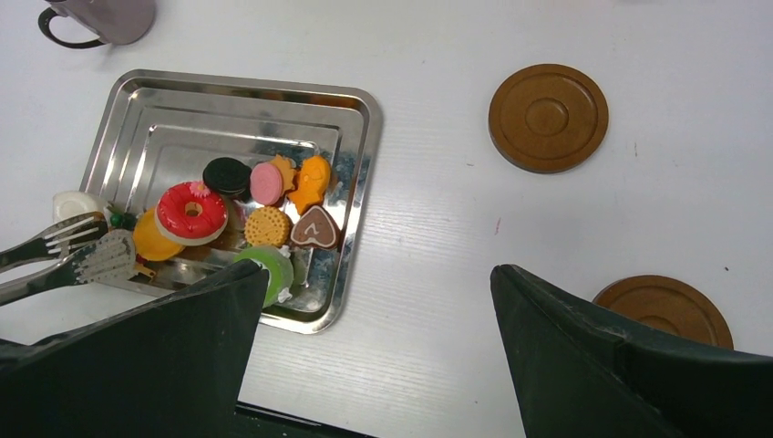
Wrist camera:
Pushing the mauve mug rightward: does that bring it nearer the image centre?
Yes.
If something struck the mauve mug on its right as seen in the photo, would the mauve mug move toward the middle or the edge of the frame?
The edge.
